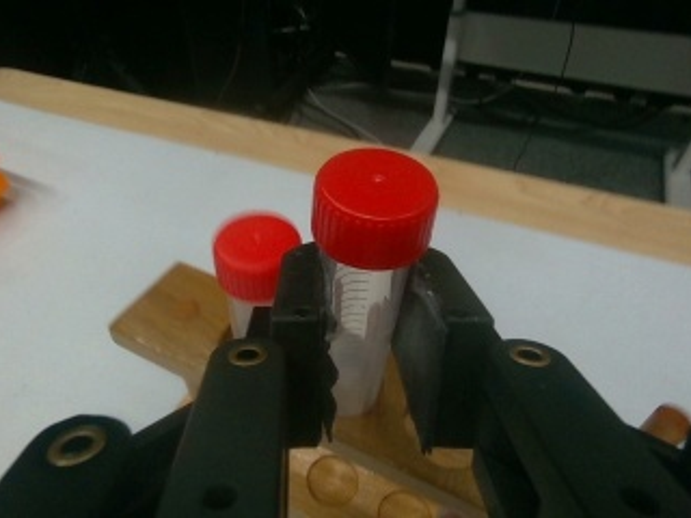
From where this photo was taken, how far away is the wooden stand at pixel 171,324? 14.5 centimeters
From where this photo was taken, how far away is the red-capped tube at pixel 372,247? 7.1 centimeters
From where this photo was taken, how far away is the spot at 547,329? 25.9 centimeters
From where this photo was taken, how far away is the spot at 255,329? 9.0 centimeters
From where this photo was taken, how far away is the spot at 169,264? 28.6 centimeters
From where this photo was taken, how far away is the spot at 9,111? 43.1 centimeters
